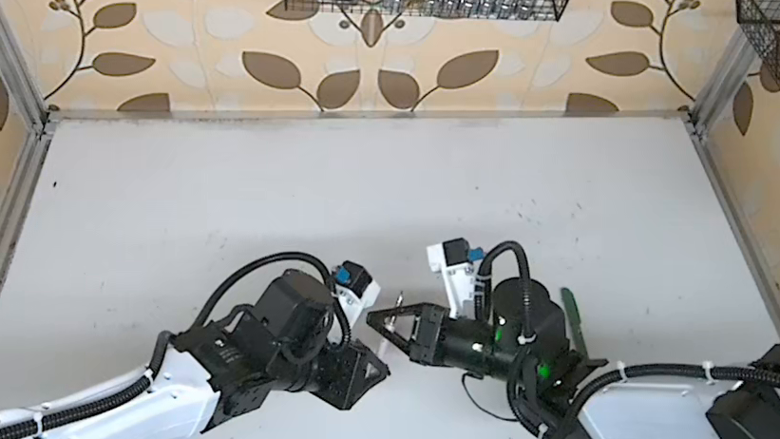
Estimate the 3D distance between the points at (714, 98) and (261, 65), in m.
0.773
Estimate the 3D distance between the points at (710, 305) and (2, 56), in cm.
115.2
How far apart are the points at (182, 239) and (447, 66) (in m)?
0.524
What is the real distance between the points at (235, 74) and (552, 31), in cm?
52.7
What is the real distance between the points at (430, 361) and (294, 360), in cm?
16.7
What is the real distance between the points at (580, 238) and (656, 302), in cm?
14.0
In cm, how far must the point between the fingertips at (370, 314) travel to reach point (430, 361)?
11.0
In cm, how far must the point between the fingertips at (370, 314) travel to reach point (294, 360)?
18.6
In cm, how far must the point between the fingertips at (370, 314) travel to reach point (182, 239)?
35.9
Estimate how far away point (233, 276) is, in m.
0.779
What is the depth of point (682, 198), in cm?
111.2
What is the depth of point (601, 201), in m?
1.106
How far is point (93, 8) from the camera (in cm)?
109.7
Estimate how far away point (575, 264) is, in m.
1.037
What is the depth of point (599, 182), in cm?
113.1
